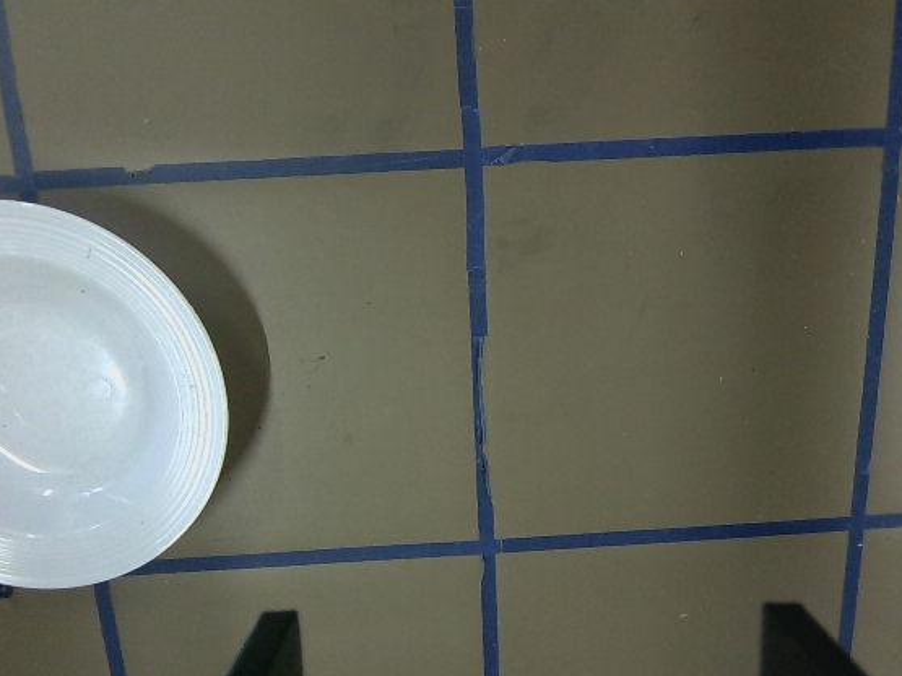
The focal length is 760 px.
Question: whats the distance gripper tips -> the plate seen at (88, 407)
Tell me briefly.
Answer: 14.3 inches in a straight line.

